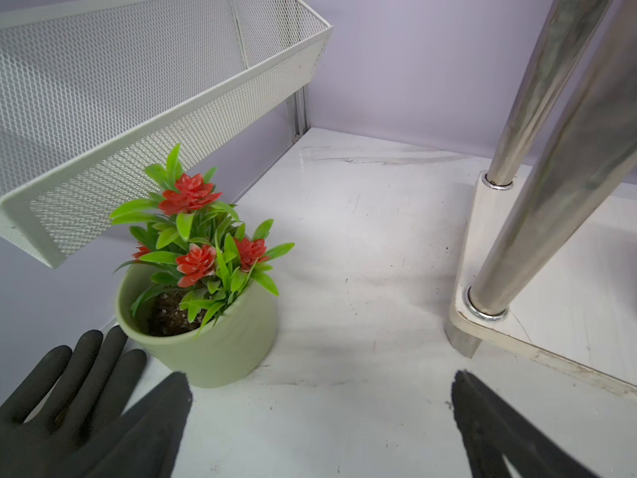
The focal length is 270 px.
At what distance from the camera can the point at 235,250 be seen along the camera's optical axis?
169 mm

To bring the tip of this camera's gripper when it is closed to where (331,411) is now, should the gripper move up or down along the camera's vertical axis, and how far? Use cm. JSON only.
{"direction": "down", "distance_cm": 8.0}

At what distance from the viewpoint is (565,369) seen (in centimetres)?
17.6

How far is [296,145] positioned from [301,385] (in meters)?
0.401

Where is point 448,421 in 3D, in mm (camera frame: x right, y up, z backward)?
(101, -131, -207)

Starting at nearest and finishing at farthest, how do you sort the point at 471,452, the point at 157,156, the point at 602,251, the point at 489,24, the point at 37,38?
the point at 471,452
the point at 157,156
the point at 37,38
the point at 602,251
the point at 489,24

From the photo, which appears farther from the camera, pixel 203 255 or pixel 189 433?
pixel 189 433

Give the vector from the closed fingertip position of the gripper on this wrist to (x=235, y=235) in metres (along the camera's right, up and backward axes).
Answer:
(-0.063, 0.052, -0.102)

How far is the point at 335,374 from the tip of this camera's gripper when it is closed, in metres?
0.154

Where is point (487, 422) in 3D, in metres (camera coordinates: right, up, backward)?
(0.049, -0.050, -0.078)

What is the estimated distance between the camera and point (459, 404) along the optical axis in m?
0.093

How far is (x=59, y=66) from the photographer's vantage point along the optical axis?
0.700 ft

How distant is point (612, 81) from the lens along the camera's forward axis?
93 mm

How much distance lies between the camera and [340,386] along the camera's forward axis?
229mm

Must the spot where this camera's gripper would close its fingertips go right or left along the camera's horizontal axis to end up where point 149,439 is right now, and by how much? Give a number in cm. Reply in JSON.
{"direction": "left", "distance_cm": 4.8}

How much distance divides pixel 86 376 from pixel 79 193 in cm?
18.2

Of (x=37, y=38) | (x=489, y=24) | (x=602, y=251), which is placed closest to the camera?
(x=37, y=38)

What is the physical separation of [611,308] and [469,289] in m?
0.098

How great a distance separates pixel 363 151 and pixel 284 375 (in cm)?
37.4

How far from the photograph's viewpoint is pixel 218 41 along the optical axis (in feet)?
1.072

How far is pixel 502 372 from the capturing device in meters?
0.226

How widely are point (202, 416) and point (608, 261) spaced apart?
0.353 m

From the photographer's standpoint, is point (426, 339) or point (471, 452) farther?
point (426, 339)

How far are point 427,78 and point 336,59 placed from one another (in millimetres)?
167

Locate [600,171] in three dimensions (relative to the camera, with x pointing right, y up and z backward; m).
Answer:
(0.116, 0.026, -0.108)

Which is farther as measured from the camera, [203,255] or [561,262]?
[561,262]

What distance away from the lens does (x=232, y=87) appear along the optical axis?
0.197m
